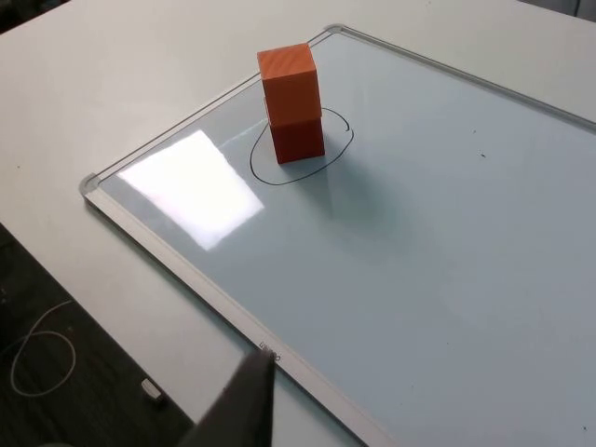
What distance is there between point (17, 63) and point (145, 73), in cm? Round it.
20 cm.

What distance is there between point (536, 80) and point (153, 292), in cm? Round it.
47 cm.

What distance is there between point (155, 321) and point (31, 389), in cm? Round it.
103 cm.

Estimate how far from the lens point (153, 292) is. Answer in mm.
484 mm.

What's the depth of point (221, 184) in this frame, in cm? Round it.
57 cm.

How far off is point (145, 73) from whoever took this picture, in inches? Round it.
29 in.

